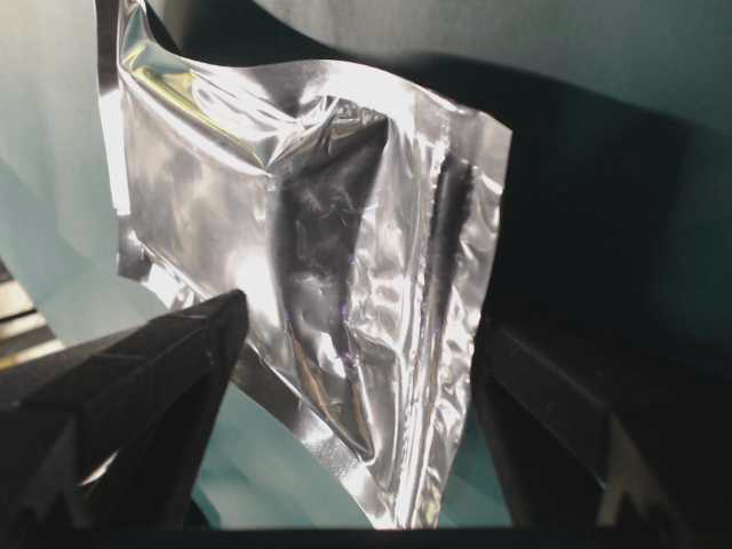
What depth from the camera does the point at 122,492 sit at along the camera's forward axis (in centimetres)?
12.0

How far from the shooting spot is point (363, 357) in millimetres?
180

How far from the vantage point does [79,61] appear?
0.993 ft

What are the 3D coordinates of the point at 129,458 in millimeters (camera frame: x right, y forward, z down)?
(-39, 124, 29)

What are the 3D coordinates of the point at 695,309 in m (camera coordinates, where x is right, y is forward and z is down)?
(0.053, 0.118, 0.004)

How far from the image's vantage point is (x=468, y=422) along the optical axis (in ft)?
0.571

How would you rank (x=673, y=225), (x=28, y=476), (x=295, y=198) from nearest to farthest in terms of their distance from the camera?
1. (x=28, y=476)
2. (x=673, y=225)
3. (x=295, y=198)

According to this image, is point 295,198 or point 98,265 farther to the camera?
point 98,265

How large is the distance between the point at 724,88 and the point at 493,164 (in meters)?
0.036

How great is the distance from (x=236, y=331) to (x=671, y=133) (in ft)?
0.315

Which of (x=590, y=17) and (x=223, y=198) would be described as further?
(x=223, y=198)

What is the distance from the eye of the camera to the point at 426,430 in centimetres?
16.3

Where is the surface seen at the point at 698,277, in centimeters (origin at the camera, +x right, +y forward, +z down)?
(5.3, 11.6, -0.1)

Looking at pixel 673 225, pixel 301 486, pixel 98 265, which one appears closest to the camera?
pixel 673 225

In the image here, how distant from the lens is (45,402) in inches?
3.72

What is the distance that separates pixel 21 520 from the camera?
0.259 feet

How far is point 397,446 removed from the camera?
0.579 feet

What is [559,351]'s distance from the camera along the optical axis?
11.1cm

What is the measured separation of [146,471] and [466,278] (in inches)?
2.59

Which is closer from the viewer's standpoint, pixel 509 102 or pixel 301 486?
pixel 509 102

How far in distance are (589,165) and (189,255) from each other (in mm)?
137

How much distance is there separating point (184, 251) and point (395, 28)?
0.106 meters

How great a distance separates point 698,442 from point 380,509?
0.122 m
